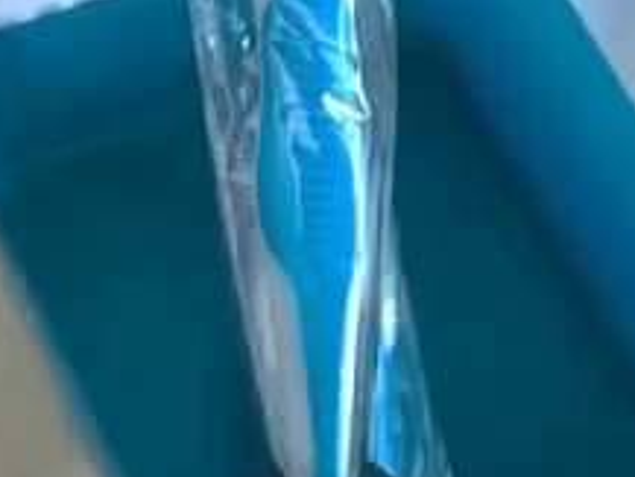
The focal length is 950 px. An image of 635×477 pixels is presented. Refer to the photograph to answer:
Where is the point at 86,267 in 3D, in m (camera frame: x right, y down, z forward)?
(-0.072, 0.009, 0.290)

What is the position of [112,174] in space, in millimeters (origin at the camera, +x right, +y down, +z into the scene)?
(-66, -20, 303)

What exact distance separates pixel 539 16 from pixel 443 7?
0.037m

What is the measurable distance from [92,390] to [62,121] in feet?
0.269

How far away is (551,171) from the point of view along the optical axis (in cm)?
32.7

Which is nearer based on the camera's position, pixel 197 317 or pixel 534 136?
pixel 197 317

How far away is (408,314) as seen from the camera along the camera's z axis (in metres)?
0.313

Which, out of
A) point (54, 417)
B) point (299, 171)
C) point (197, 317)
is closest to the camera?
point (299, 171)

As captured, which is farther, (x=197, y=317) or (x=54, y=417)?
(x=197, y=317)

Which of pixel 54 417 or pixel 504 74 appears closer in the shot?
pixel 54 417

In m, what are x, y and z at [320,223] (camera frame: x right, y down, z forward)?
(0.000, -0.001, 0.103)

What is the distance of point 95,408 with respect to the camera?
274 mm

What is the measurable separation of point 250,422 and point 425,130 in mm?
122

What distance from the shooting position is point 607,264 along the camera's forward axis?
12.57 inches

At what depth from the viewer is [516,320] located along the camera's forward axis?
32.4cm

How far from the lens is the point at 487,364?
31.5 cm

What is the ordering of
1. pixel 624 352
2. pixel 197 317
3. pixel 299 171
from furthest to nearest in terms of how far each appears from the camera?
pixel 624 352 → pixel 197 317 → pixel 299 171

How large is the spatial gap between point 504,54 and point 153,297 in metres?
0.140

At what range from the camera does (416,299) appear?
0.316 meters

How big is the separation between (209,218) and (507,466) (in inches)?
4.90

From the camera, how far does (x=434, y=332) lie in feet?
1.029

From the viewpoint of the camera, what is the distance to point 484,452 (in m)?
0.303

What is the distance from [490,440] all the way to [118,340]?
12.2 cm
